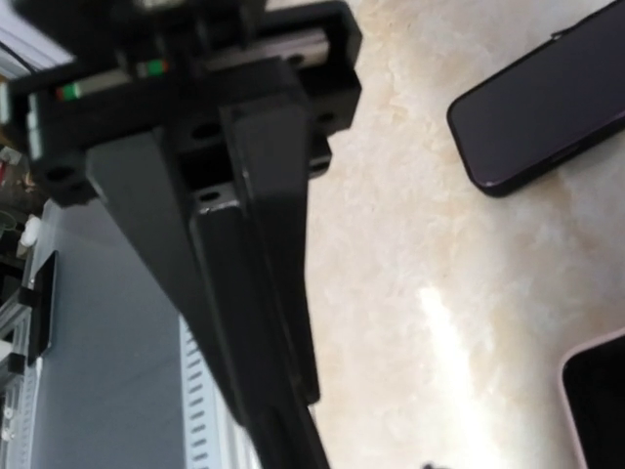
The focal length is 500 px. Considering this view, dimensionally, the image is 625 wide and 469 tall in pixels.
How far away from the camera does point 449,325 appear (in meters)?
0.263

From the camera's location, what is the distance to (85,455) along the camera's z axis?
0.457 m

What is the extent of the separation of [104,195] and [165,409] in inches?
13.07

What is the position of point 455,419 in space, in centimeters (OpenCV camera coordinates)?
(7.6, 9.5, 24.1)

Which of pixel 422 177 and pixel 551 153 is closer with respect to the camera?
pixel 551 153

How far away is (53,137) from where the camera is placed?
0.363 feet

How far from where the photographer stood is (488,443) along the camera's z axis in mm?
225

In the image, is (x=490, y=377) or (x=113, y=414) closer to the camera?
(x=490, y=377)

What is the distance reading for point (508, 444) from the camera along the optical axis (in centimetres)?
21.8

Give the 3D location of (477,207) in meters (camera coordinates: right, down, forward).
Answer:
(0.098, -0.016, 0.279)

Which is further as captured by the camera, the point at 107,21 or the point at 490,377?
the point at 490,377

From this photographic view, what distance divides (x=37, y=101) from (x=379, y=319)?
22.9 centimetres

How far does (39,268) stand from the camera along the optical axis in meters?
0.719

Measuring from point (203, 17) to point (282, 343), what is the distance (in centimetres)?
6.5

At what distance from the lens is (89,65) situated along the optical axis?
0.118 m

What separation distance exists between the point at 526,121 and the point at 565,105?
0.023 meters

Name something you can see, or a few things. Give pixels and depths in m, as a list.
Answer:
- black strip [229,293]: 0.099 m
- phone [599,401]: 0.189 m

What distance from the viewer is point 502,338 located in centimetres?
24.1
